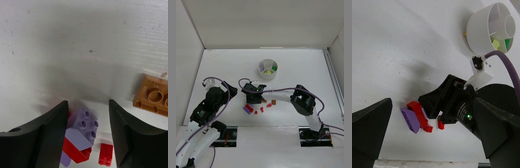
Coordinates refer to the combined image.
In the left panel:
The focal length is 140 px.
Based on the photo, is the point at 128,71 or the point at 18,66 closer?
the point at 128,71

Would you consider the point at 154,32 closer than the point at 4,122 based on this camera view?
Yes

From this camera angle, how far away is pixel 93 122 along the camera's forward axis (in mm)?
158

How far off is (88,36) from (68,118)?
3.54 inches

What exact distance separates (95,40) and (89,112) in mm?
82

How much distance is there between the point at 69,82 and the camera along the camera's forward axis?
0.150 metres

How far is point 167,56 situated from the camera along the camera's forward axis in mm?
113

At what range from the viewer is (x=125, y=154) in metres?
0.075

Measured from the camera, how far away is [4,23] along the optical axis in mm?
138

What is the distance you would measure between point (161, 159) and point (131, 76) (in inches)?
3.78

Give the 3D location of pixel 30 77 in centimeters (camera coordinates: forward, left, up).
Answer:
(16.0, 6.0, 0.7)

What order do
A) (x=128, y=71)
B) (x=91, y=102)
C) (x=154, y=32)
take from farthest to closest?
(x=91, y=102), (x=128, y=71), (x=154, y=32)

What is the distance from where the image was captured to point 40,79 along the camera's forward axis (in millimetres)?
157

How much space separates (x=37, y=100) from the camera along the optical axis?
173 millimetres

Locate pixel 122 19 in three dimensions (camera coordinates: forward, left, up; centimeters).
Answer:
(11.0, -3.1, 5.2)

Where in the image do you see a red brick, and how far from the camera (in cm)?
(75, 151), 15.5 cm

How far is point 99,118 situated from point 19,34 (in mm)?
123

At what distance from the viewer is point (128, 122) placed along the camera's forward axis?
8.3 centimetres
